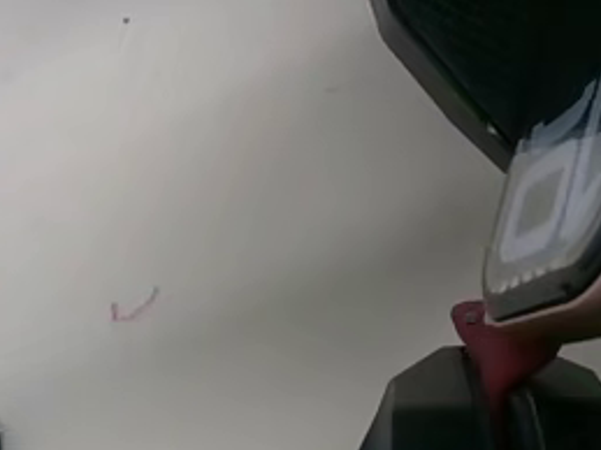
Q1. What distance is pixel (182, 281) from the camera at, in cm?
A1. Estimated at 18.5 cm.

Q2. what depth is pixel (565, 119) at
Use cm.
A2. Looks like 7.9 cm.

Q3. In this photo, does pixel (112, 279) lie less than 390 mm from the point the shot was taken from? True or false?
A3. true

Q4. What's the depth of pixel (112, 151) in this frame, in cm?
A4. 21.0 cm or so.

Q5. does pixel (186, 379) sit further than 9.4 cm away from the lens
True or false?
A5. true

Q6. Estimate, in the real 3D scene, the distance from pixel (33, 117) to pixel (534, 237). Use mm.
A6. Roughly 178 mm.

